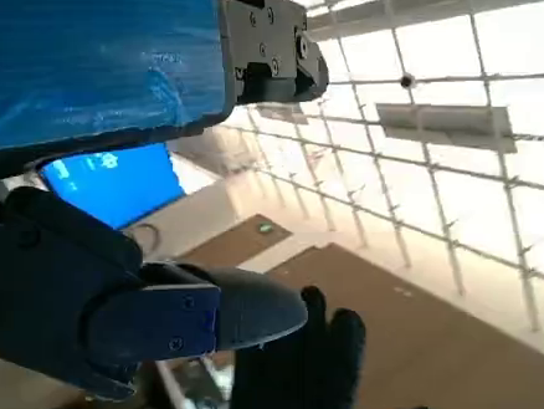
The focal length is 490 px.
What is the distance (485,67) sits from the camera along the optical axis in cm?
272.5

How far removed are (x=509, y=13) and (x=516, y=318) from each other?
5.253ft

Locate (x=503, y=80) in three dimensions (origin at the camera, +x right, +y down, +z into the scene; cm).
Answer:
(123.0, -66.3, 267.9)

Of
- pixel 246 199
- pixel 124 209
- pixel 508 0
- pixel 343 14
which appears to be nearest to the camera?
pixel 124 209

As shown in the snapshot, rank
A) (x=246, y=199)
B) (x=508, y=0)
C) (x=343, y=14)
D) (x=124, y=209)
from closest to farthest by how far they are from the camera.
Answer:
1. (x=124, y=209)
2. (x=508, y=0)
3. (x=343, y=14)
4. (x=246, y=199)

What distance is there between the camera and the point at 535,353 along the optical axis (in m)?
2.465

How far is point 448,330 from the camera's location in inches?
106.39

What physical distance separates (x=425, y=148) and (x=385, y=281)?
3.088ft

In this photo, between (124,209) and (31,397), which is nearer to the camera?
(124,209)

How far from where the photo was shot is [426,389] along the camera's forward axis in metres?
2.362

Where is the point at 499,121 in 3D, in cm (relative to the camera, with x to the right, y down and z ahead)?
(126.8, -46.6, 281.3)

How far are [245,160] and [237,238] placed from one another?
3.507 feet

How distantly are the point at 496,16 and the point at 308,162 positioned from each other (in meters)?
2.209

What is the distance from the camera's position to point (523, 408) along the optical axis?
86.20 inches

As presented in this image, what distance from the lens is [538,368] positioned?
237.3cm

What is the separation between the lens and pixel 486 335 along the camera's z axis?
2.619 metres

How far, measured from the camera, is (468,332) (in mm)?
2659

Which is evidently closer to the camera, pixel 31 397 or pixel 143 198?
pixel 143 198

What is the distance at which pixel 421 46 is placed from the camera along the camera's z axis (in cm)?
300.7

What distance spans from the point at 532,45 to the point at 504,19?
187 millimetres

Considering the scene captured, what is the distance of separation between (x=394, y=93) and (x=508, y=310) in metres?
1.535

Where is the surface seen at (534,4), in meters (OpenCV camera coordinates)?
(1.243, -0.951, 2.385)

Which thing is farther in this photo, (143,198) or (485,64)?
(485,64)
